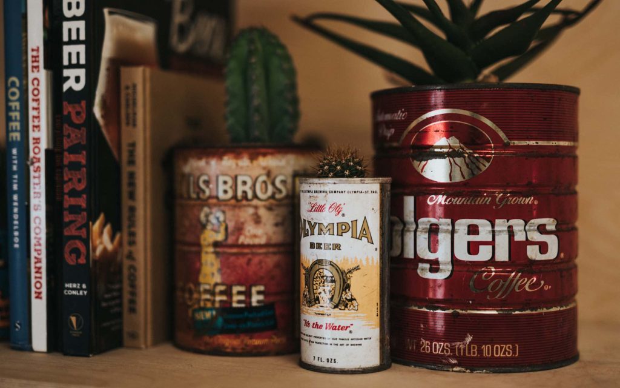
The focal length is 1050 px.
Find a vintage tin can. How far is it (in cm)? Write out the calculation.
Pixel: (481, 225)
Endpoints: (473, 86), (491, 369)
Apparent size = √((491 − 473)² + (369 − 86)²) = 284 px
True size ≈ 16.9 cm
Depth = focal length × true size / apparent size = 1050 × 16.9 / 284 = 62.5 cm
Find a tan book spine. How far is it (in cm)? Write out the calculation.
Pixel: (132, 206)
Endpoints: (132, 67), (135, 345)
Apparent size = √((135 − 132)² + (345 − 67)²) = 278 px
True size ≈ 18.3 cm
Depth = focal length × true size / apparent size = 1050 × 18.3 / 278 = 69.1 cm
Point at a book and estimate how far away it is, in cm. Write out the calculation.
Pixel: (153, 183)
Endpoints: (135, 347), (171, 71)
Apparent size = √((171 − 135)² + (347 − 71)²) = 278 px
True size ≈ 18.4 cm
Depth = focal length × true size / apparent size = 1050 × 18.4 / 278 = 69.5 cm
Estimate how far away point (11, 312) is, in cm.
68.0
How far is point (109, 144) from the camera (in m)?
0.676
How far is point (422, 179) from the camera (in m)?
0.631
